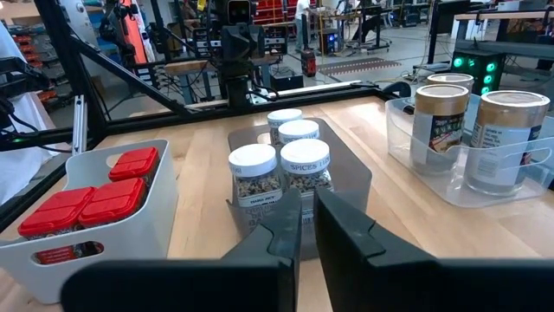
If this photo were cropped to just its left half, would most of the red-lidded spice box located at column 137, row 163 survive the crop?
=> yes
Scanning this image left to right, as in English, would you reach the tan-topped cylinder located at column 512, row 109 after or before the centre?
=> after
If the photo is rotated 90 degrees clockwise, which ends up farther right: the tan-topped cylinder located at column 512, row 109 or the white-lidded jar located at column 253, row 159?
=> the tan-topped cylinder
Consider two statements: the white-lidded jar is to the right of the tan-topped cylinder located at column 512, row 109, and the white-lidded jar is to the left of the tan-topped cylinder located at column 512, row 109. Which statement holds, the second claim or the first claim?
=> the second claim
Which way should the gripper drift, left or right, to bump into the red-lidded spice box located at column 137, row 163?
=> left
